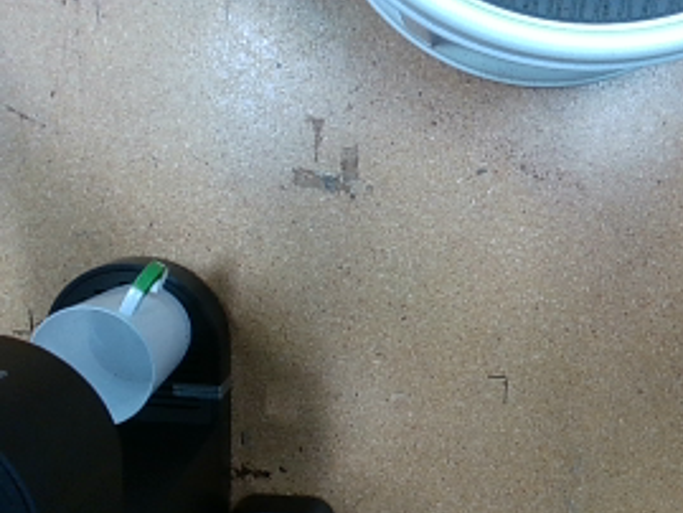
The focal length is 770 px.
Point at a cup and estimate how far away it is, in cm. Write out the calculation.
Pixel: (125, 339)
Edges: (93, 297), (168, 373)
Span in pixels = √((168 − 93)² + (373 − 297)²) = 107 px
True span ≈ 6.4 cm
Depth = focal length × true span ÷ span in pixels = 770 × 6.4 ÷ 107 = 46.1 cm
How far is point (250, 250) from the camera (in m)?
0.541
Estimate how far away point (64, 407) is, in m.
0.330
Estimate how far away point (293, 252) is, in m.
0.540
